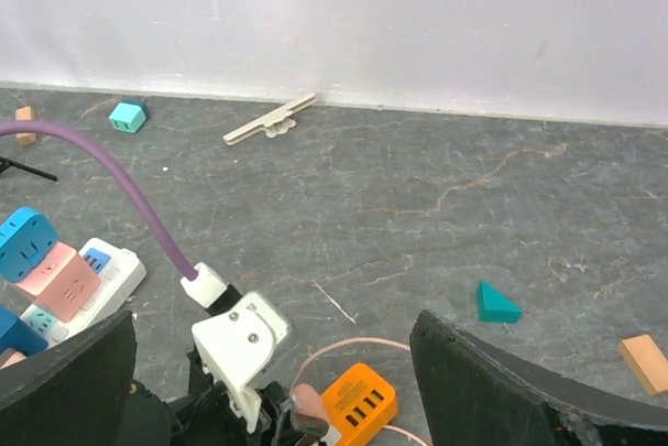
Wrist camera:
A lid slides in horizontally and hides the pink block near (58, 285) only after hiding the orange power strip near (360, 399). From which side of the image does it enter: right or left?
right
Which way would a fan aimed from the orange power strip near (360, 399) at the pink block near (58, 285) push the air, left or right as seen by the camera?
left
